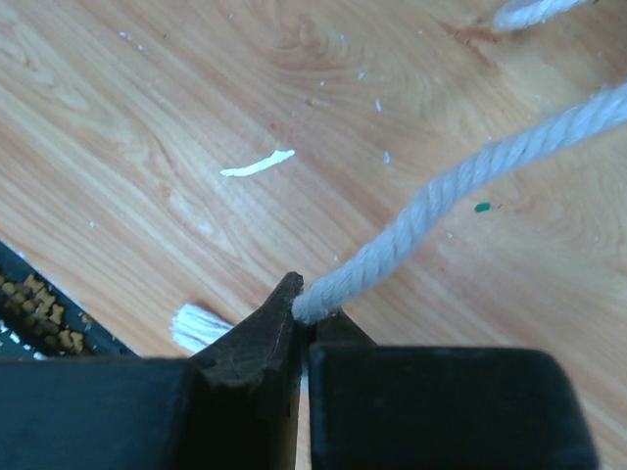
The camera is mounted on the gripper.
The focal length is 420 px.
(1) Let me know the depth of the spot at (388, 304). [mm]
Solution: 181 mm
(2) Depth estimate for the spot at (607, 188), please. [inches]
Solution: 6.3 in
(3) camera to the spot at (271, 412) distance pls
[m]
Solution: 0.067 m
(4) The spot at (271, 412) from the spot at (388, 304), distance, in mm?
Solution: 121 mm
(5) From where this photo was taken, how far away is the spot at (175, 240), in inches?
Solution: 7.6 in
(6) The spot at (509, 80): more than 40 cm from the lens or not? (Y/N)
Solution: N
